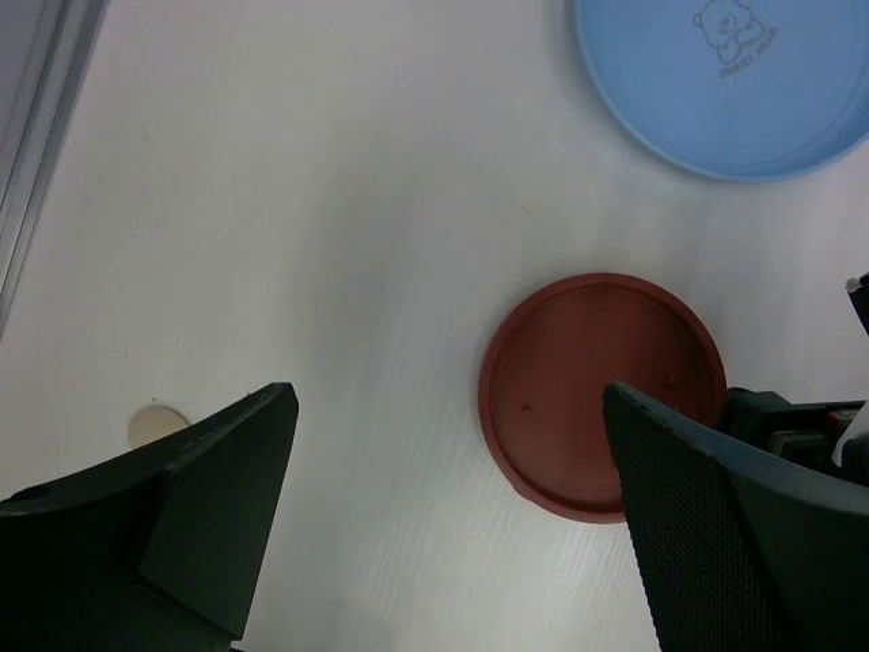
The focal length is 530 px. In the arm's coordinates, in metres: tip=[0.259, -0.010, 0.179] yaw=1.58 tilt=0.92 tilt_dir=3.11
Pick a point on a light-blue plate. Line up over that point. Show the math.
Light-blue plate: at (740, 88)
Where the gripper would land: (432, 371)
Offset right in the picture ≈ 0.186 m
Offset up in the picture ≈ 0.168 m
Picture right, in the arm's axes = (cos(yaw), sin(yaw)) = (cos(1.58), sin(1.58)) = (-0.009, 1.000)
Picture up, in the arm's axes = (-sin(yaw), cos(yaw)) = (-1.000, -0.009)
Move = offset right × picture right + offset up × picture up = 0.186 × (-0.009, 1.000) + 0.168 × (-1.000, -0.009) = (-0.170, 0.184) m
Target = tip + move = (0.259, -0.010) + (-0.170, 0.184) = (0.089, 0.174) m
Length of the move = √((-0.170)² + 0.184²) = 0.251 m
Lined up already (within 0.02 m)? 0.251 ≥ 0.02, so no
